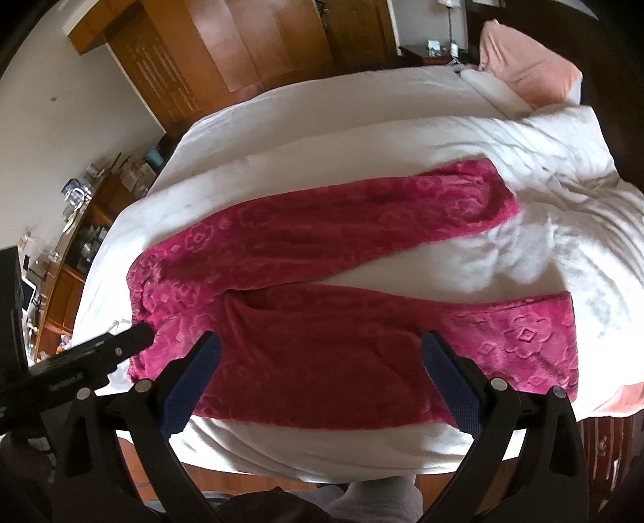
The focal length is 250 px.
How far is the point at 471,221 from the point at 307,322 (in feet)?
1.135

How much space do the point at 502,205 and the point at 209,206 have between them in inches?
25.74

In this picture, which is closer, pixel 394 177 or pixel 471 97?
pixel 394 177

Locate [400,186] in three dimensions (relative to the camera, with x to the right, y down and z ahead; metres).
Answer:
(0.155, -0.153, 0.446)

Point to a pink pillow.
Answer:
(527, 64)

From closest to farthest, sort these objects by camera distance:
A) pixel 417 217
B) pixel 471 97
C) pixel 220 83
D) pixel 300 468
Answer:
pixel 300 468
pixel 417 217
pixel 471 97
pixel 220 83

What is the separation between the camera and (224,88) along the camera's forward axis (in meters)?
2.137

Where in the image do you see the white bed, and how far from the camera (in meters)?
(403, 133), 0.518 meters

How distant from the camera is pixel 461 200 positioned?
41.8cm

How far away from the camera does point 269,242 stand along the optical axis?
47.9 centimetres

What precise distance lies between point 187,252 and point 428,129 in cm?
65.6

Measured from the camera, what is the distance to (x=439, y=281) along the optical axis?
1.221 ft

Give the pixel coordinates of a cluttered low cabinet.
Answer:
(77, 237)

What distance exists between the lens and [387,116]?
0.853m

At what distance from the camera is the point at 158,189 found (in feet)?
3.291

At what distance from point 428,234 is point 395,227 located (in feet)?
0.201

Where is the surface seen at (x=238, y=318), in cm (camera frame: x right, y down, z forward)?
(-14.6, 9.6, 42.7)

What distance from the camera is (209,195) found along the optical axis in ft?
1.941

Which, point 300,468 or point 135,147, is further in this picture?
point 135,147

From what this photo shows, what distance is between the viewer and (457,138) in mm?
476
